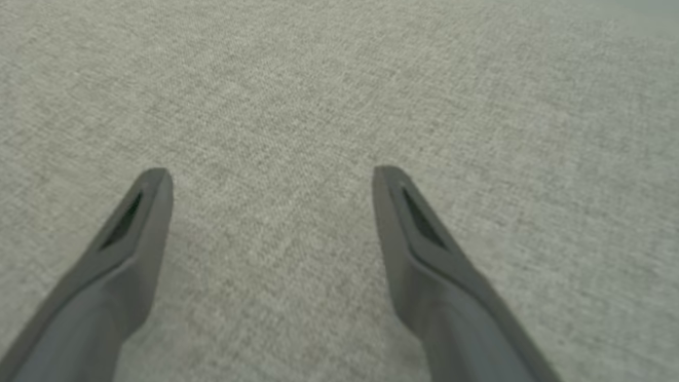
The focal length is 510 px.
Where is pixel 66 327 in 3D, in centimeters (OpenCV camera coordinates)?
(-3.7, 1.9, 6.7)

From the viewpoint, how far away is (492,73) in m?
0.168

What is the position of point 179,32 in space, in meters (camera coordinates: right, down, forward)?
(-0.056, -0.055, 0.168)

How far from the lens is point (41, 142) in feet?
0.404

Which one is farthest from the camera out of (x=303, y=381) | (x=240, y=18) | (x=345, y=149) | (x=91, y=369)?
(x=240, y=18)

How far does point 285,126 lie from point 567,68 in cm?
9.9

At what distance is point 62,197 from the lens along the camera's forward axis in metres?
0.111

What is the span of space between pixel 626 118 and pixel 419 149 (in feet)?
0.215

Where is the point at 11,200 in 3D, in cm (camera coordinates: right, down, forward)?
(-7.6, 0.3, 10.9)

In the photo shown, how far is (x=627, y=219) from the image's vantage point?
0.422ft

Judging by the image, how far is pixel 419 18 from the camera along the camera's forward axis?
19.1 cm

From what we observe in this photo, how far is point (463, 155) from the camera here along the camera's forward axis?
13.7 cm

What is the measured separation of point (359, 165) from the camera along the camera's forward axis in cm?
13.0

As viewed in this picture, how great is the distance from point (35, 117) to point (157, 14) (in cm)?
6.7

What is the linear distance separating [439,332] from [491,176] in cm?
6.3

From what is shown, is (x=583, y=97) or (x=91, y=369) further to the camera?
(x=583, y=97)

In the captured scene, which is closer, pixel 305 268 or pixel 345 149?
pixel 305 268

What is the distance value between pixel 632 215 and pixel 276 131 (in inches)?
3.40

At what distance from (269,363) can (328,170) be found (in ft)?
0.165

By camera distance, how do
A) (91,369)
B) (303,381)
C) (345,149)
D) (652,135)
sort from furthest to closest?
(652,135), (345,149), (303,381), (91,369)

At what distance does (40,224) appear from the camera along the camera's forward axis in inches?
4.16

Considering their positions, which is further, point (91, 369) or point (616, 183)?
point (616, 183)

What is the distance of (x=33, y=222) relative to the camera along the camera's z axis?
0.106 m
